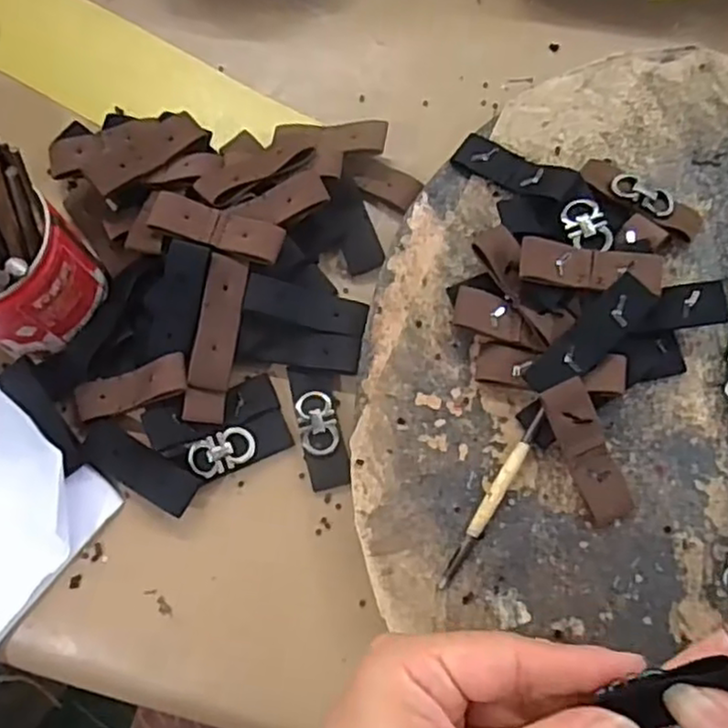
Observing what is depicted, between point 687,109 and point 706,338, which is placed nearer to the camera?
point 706,338

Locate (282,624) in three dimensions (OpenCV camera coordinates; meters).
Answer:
(-0.036, 0.115, 0.306)

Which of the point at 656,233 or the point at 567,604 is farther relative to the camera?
the point at 656,233

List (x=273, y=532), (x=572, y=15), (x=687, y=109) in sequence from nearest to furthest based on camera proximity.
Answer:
(x=273, y=532), (x=687, y=109), (x=572, y=15)

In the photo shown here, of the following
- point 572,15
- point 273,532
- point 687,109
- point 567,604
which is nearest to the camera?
point 567,604

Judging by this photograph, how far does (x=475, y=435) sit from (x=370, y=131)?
0.553ft

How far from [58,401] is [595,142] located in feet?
0.978

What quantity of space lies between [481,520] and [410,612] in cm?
4.8

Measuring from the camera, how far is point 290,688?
30.1cm

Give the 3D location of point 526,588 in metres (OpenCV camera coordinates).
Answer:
(0.068, 0.094, 0.288)

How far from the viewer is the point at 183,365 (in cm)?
32.1

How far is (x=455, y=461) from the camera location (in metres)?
0.307

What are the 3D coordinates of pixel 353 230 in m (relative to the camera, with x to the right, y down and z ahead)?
(-0.005, -0.068, 0.353)

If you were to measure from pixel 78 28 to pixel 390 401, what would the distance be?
0.297 m

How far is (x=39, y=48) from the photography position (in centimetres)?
40.7

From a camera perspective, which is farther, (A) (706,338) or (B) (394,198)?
(B) (394,198)

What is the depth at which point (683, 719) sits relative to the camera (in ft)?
0.663

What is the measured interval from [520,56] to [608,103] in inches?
2.44

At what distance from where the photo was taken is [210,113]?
0.385 m

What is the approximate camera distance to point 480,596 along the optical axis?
289mm

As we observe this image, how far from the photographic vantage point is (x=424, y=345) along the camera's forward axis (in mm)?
323

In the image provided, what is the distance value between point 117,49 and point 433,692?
38.0 centimetres

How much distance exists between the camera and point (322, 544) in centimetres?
31.2
